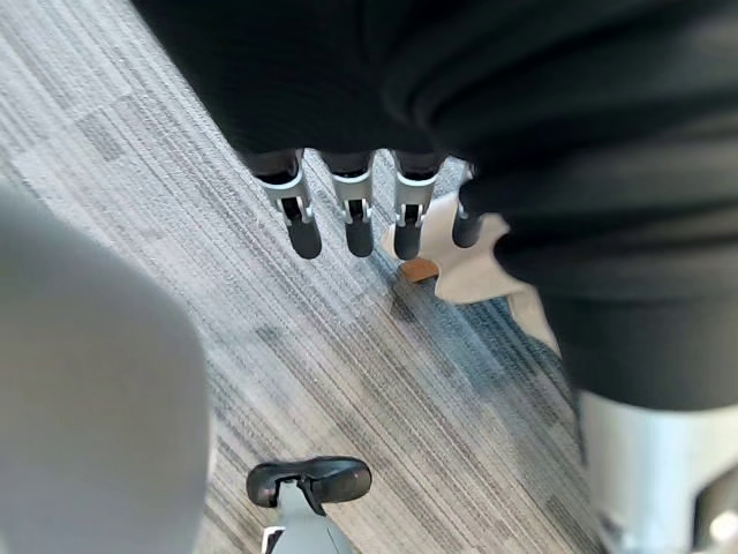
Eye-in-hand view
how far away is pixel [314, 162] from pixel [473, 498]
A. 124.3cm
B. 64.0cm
B
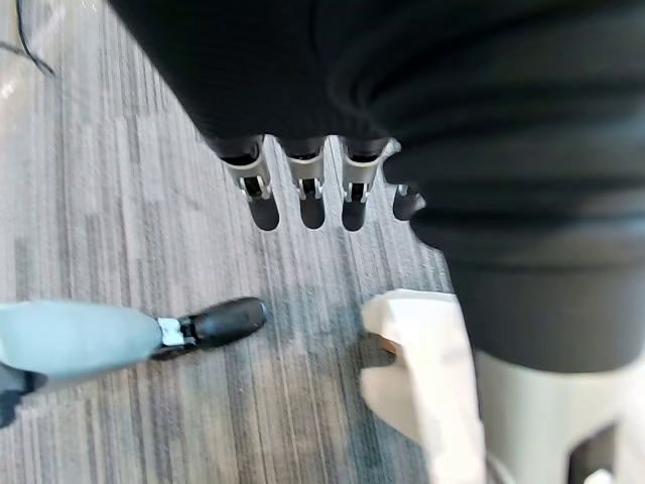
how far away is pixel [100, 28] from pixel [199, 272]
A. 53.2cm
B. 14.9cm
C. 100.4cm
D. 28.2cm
A
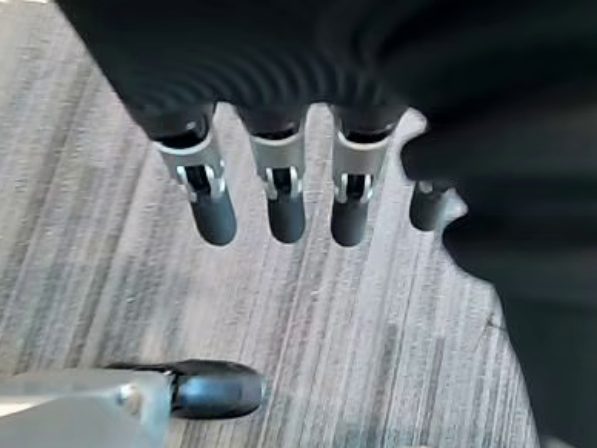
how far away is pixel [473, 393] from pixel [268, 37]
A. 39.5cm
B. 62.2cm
B
